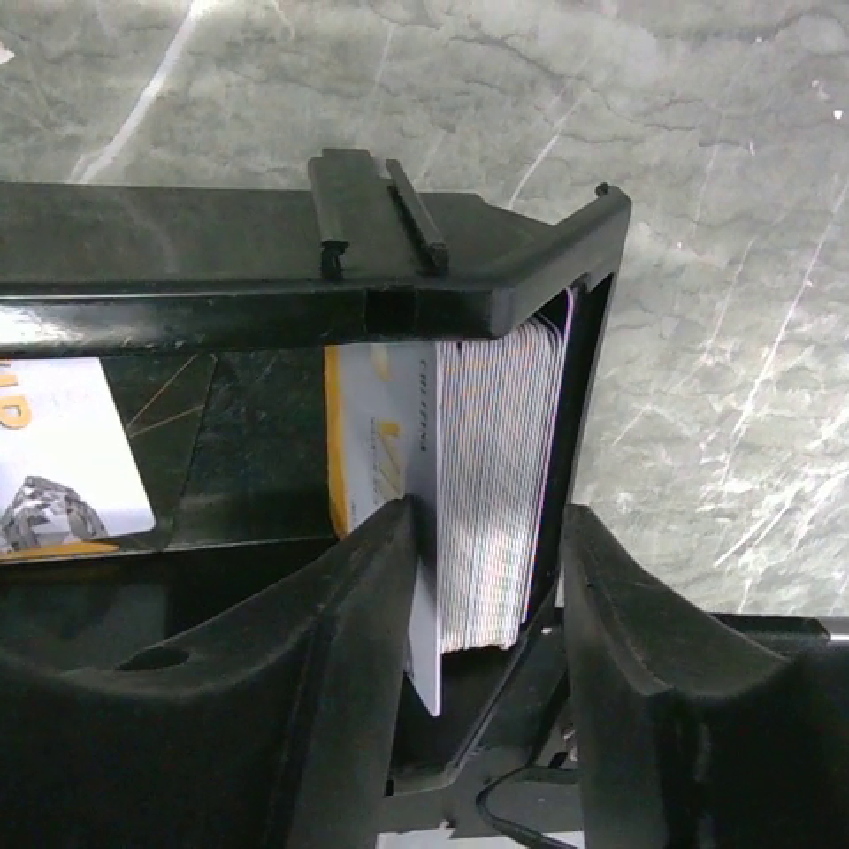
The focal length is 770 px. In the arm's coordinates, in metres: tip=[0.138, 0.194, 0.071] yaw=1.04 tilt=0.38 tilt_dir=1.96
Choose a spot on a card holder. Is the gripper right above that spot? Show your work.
Card holder: at (195, 292)
Going straight down, the gripper lands at: (485, 513)
Error right in the picture ≈ -0.039 m
Error up in the picture ≈ 0.057 m
Picture right, in the arm's axes = (cos(yaw), sin(yaw)) = (cos(1.04), sin(1.04)) = (0.506, 0.862)
Picture up, in the arm's axes = (-sin(yaw), cos(yaw)) = (-0.862, 0.506)
Move = error right · picture right + error up · picture up = -0.039 · (0.506, 0.862) + 0.057 · (-0.862, 0.506) = (-0.069, -0.005) m
New position = tip + move = (0.138, 0.194) + (-0.069, -0.005) = (0.069, 0.189) m
Distance to move = √((-0.069)² + (-0.005)²) = 0.069 m
Lined up (within 0.02 m)? 0.069 ≥ 0.02, so no
